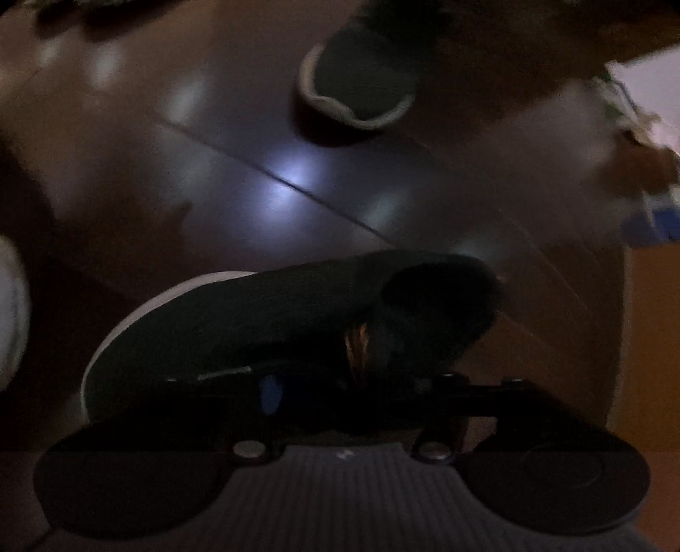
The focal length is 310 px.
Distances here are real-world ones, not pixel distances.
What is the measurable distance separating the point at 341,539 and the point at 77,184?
0.707 feet

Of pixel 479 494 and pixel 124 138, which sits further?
pixel 124 138

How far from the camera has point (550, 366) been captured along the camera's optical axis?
0.341 m

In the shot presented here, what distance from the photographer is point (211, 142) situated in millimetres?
183

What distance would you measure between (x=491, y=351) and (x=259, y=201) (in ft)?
0.812

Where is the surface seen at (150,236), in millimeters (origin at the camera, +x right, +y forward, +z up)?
(-109, 164, 29)

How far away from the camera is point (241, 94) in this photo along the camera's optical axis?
0.635ft

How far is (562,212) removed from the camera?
1.313 ft

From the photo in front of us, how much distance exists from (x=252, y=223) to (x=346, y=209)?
68 millimetres

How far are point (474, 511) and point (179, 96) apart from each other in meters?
0.251

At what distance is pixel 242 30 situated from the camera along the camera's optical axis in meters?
0.196

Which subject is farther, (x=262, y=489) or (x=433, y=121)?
(x=433, y=121)

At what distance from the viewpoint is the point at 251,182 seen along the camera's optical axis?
19.4 cm

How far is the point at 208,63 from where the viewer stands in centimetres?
18.2

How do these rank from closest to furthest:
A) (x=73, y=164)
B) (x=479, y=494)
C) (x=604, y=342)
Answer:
(x=479, y=494) → (x=73, y=164) → (x=604, y=342)

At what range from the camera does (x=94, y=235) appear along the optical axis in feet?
0.484

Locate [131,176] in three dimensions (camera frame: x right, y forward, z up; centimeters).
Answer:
(-12.5, 15.8, 6.7)

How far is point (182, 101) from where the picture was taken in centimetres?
17.4

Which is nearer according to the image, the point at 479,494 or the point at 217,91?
the point at 479,494

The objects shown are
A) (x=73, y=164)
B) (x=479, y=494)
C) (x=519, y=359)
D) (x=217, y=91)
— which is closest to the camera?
(x=479, y=494)

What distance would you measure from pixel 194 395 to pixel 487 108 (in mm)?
432

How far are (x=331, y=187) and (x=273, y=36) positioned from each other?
0.152m

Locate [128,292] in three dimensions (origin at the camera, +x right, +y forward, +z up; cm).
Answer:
(-12.0, 15.7, -0.4)
